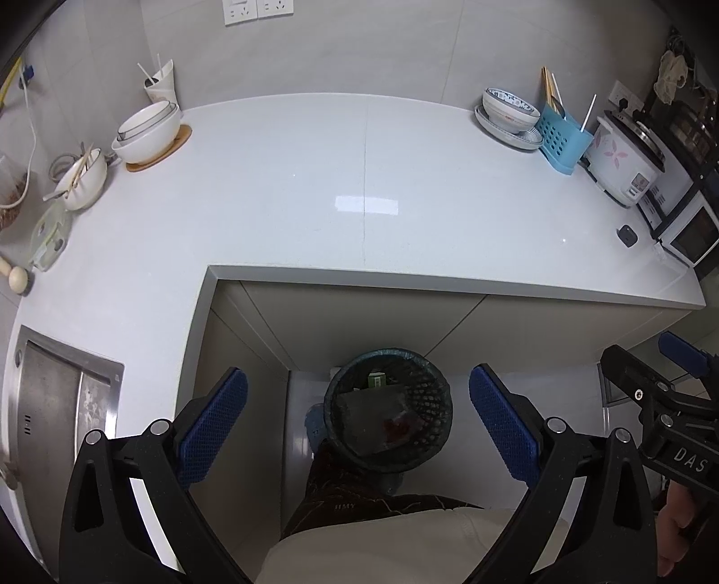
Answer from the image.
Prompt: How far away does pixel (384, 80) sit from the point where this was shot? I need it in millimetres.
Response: Approx. 535 mm

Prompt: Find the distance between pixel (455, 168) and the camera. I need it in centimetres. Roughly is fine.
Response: Approx. 44 cm

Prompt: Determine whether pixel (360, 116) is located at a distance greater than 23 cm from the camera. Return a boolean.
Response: True

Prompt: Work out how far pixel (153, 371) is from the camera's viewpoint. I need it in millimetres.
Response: Approx. 253 mm

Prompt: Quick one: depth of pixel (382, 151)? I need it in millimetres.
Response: Approx. 446 mm

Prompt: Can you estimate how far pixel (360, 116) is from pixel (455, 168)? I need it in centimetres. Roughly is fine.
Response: Approx. 25 cm

